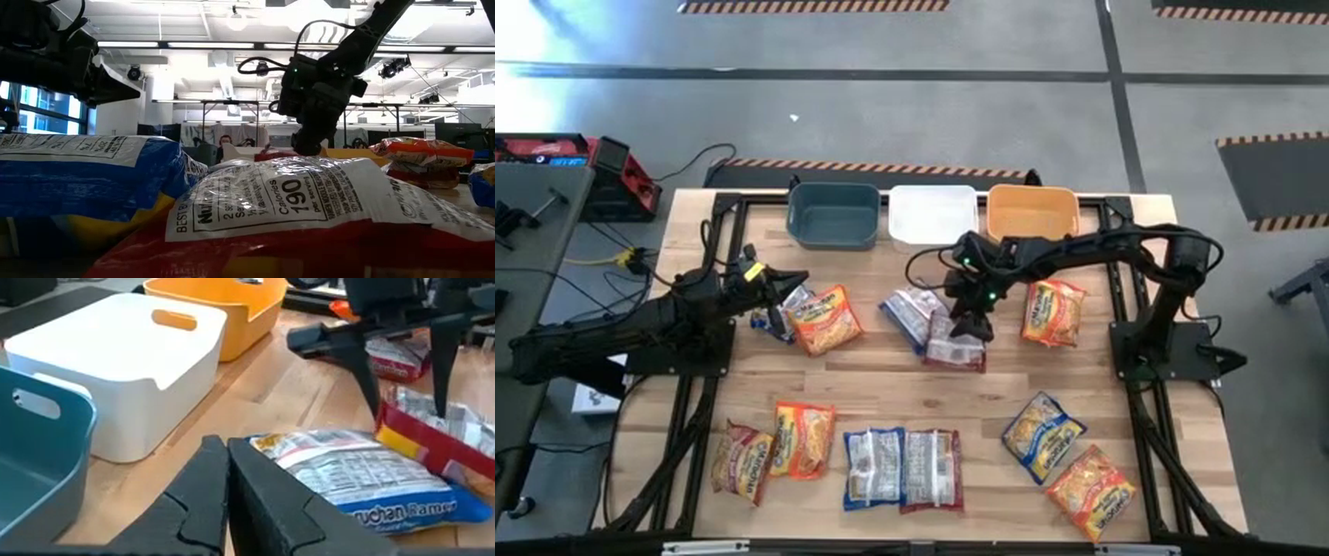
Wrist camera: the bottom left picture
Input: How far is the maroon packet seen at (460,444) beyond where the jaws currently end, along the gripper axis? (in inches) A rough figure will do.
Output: ~7 inches
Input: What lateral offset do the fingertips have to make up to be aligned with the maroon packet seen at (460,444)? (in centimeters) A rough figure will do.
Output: 18 centimeters to the right
